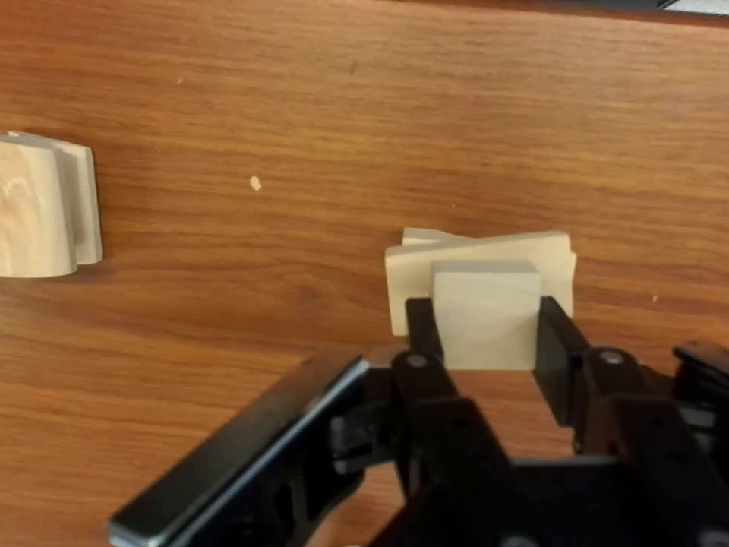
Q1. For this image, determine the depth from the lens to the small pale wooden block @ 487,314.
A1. 160 millimetres

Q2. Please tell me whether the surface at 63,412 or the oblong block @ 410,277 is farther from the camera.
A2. the surface at 63,412

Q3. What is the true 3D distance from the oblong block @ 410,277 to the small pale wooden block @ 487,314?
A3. 33 millimetres

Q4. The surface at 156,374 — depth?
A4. 252 millimetres

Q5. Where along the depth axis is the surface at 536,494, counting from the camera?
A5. 87 millimetres

